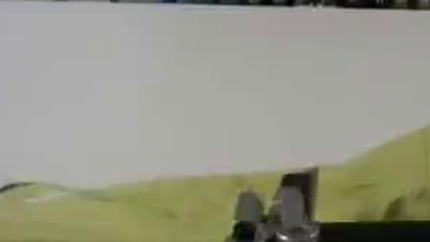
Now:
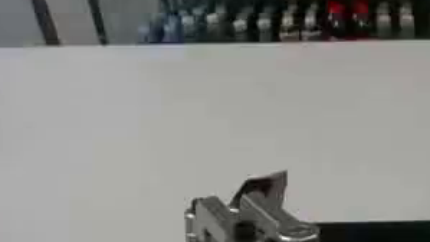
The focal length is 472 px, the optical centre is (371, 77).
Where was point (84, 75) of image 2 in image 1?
[93, 30]
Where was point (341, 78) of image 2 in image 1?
[363, 44]
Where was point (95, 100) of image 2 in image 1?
[104, 55]
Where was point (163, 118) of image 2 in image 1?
[174, 77]
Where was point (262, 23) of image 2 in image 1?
out of view
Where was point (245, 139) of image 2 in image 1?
[261, 101]
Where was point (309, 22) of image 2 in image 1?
out of view
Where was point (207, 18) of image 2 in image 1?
out of view
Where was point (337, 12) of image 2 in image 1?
out of view
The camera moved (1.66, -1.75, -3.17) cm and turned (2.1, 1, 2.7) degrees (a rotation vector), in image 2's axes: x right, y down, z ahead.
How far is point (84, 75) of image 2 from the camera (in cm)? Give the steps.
In image 1: (93, 30)
Lens distortion: small
With the camera's turn undone = (93, 30) rotated by (-2.1, -1, -2.7) degrees = (81, 60)
Disparity in y = 60 − 75 = -15 px
Pixels from centre = 60 − 77 = -17 px
Depth = (focal length × move down − pixels from centre × move ahead) / disparity = (472 × (-1.75) − (-17) × (-3.17)) / (-15) = (-826 − 53.89) / (-15) = -879.89 / (-15) = 58.7 cm
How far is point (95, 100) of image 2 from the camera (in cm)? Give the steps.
In image 1: (104, 55)
Lens distortion: small
With the camera's turn undone = (104, 55) rotated by (-2.1, -1, -2.7) degrees = (93, 85)
Disparity in y = 85 − 100 = -15 px
Pixels from centre = 85 − 77 = 8 px
Depth = (focal length × move down − pixels from centre × move ahead) / disparity = (472 × (-1.75) − 8 × (-3.17)) / (-15) = (-826 − (-25.36)) / (-15) = -800.64 / (-15) = 53.4 cm
